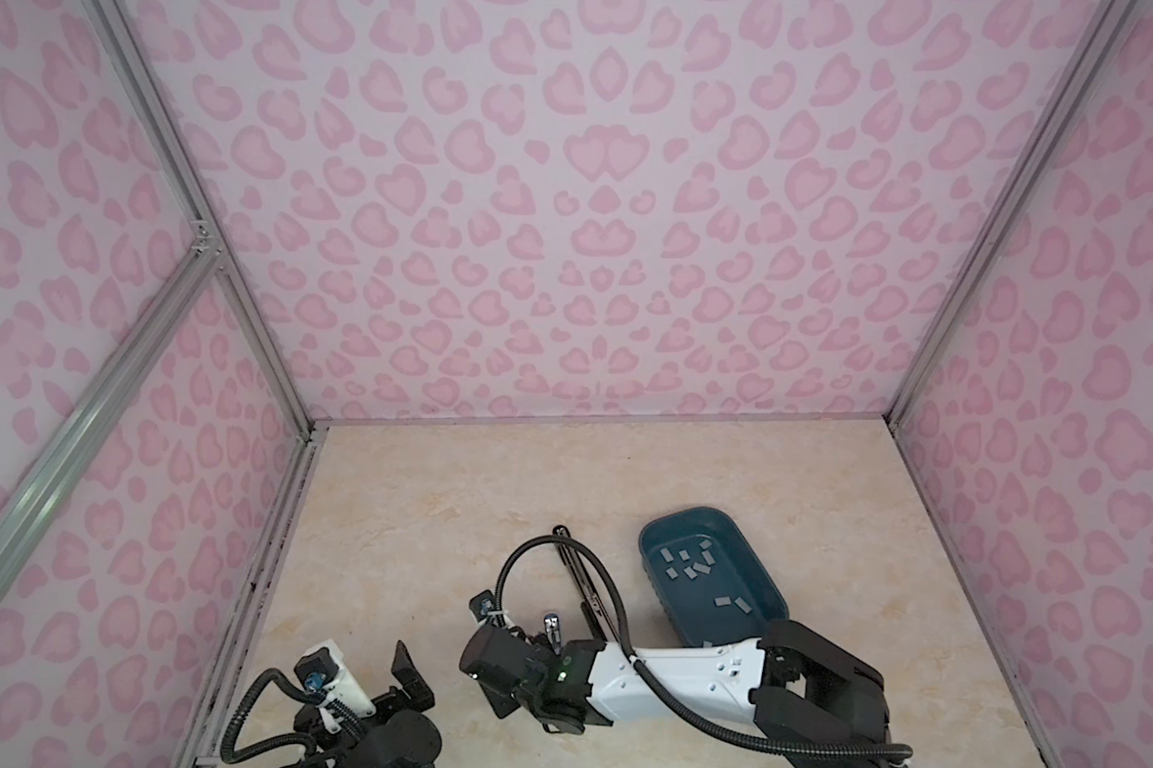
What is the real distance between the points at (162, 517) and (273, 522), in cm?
26.7
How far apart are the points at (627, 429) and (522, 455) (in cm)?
21.5
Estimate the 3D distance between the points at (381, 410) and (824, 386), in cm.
88.2
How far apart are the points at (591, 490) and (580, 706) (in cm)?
55.1
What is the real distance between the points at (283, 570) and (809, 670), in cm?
84.1
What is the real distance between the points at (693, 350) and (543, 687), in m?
0.72
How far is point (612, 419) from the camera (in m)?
1.24
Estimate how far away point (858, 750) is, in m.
0.48
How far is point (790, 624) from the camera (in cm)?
51.4
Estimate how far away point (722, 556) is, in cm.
102.1
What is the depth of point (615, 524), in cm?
108.0
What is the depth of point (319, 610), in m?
0.98
